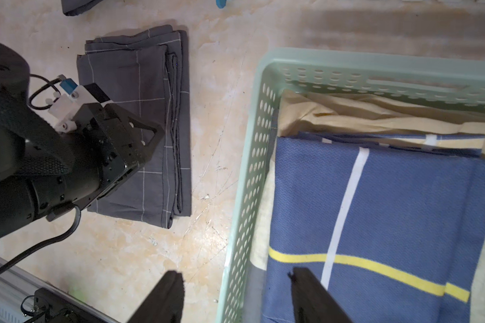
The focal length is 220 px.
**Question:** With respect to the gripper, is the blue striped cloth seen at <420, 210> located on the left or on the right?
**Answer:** right

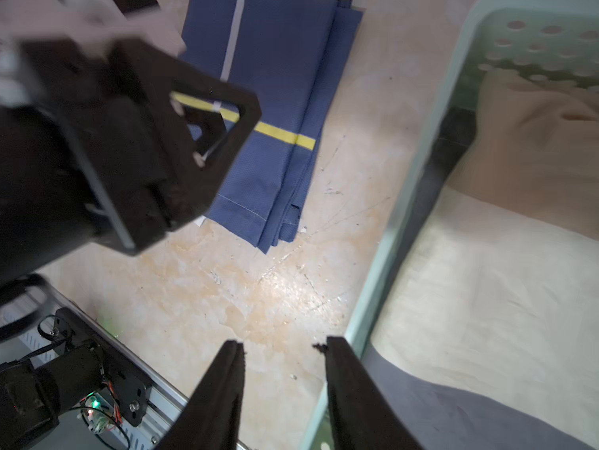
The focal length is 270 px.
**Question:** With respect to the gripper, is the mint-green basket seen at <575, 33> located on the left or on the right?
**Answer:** right

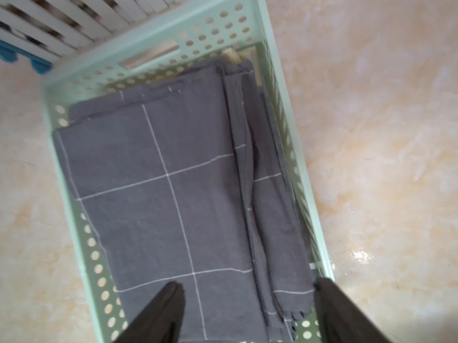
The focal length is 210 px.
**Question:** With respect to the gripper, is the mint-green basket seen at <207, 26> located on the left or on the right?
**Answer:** left

